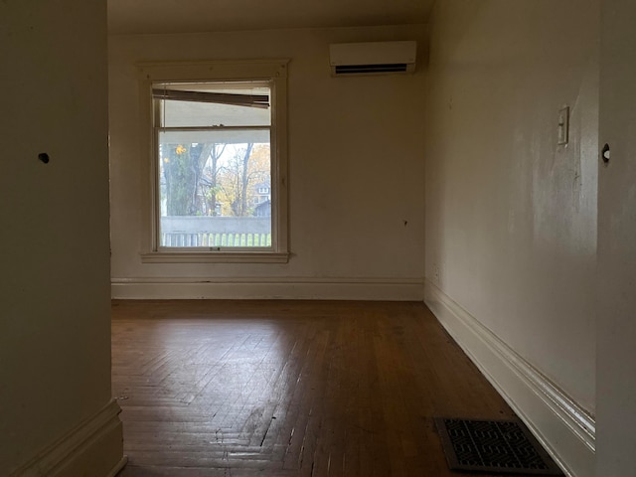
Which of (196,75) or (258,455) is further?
(196,75)

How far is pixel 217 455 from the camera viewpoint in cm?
135

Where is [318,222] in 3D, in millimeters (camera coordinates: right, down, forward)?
(5, -168, 4293)

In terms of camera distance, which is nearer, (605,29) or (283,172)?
(605,29)

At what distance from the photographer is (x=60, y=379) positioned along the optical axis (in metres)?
1.03

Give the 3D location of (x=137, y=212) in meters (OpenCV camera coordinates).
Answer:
(-1.90, -0.28, 4.43)

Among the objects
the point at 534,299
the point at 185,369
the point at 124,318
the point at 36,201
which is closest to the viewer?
the point at 36,201

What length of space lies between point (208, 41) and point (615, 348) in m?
4.55

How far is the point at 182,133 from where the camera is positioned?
440 centimetres

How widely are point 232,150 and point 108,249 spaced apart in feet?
10.9

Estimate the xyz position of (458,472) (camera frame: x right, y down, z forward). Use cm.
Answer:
(43, 71, 127)

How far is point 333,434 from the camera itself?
1.49 meters

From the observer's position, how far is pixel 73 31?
1089 mm

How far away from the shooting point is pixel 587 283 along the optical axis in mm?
1215

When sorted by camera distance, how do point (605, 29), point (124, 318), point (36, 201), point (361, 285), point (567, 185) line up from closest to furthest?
point (605, 29), point (36, 201), point (567, 185), point (124, 318), point (361, 285)

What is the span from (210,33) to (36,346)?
4118mm

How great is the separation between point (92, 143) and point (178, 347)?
176 centimetres

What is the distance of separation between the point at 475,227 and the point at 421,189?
1854mm

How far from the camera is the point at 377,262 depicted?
14.0ft

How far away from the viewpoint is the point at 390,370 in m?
2.19

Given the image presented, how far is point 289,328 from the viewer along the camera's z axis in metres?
3.09

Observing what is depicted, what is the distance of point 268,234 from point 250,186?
53 cm

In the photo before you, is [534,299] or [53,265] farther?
[534,299]
